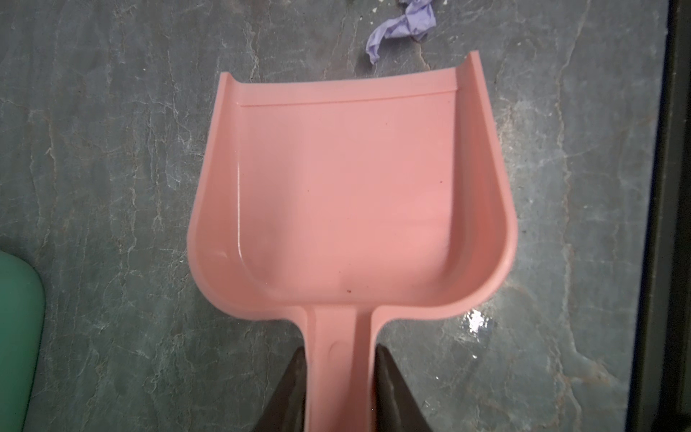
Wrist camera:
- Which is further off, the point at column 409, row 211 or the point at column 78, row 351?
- The point at column 78, row 351.
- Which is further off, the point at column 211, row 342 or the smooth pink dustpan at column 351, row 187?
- The point at column 211, row 342.
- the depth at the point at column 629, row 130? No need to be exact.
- 0.15 metres.
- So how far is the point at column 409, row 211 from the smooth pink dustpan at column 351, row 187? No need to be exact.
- 0.03 metres.
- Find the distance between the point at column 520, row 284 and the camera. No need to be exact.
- 0.15 metres.
